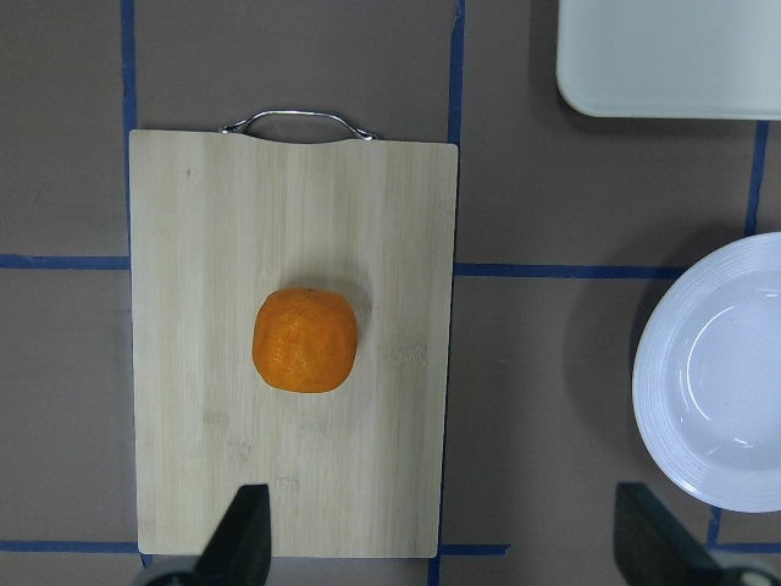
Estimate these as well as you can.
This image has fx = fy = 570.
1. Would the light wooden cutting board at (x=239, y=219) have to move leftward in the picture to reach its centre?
no
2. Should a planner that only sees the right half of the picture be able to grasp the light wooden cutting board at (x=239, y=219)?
no
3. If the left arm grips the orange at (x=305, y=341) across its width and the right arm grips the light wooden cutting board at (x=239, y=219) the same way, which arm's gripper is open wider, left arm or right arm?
right arm
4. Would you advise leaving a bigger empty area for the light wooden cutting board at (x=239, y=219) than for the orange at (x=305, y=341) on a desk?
yes
